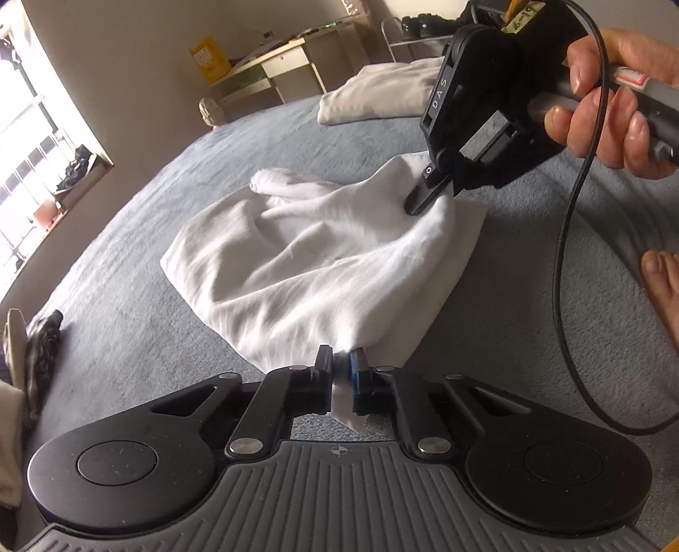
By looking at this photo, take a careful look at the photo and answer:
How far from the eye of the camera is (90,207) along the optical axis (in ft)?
3.973

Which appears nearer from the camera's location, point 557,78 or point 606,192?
point 557,78

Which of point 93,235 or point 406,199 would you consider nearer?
point 406,199

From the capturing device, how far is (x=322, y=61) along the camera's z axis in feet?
3.886

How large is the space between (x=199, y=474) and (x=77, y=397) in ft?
1.382

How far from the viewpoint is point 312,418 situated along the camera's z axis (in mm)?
177

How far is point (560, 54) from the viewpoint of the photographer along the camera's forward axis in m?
0.102

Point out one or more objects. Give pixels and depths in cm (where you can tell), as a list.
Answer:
- shoe rack (411, 46)
- folded beige garment (382, 96): 40.6 cm
- white garment (322, 263)
- desk (271, 71): 125.2 cm
- black cable (558, 263)
- grey-blue bed cover (127, 297): 40.0 cm

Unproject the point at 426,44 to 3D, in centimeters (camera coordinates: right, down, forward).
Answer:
(41.0, -114.2, 119.3)

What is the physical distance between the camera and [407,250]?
0.169 metres

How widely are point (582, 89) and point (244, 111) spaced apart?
189.1 centimetres

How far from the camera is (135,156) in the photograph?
1.331 metres

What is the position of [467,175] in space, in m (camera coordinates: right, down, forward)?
(0.076, -0.064, 0.175)

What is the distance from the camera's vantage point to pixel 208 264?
235 millimetres

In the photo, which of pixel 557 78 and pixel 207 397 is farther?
pixel 557 78

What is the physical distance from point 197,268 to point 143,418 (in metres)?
0.195

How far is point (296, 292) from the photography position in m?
0.182

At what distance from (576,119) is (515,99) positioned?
4.2cm
